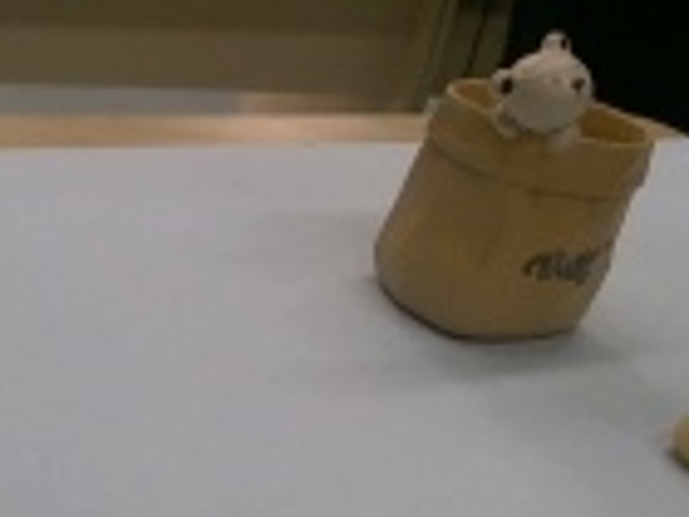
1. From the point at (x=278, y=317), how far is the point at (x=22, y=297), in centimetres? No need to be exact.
9
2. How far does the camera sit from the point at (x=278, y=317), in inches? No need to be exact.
15
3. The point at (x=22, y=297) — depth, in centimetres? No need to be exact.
34
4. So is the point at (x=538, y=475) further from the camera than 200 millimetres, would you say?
yes
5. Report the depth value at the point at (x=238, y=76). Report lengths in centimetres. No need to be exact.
192
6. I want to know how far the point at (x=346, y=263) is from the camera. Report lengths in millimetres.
429
